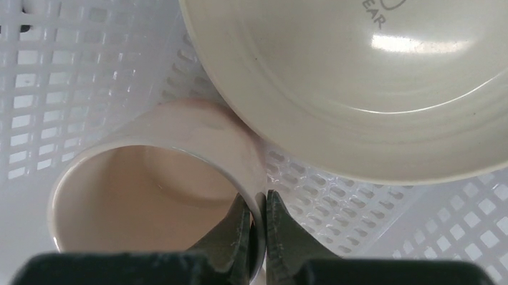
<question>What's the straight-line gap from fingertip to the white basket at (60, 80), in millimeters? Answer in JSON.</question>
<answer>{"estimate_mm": 107}</answer>
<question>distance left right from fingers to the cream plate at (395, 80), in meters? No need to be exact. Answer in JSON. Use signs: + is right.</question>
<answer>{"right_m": 0.07}</answer>
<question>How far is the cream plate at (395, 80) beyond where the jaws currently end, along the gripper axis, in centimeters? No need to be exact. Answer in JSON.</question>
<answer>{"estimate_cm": 5}</answer>
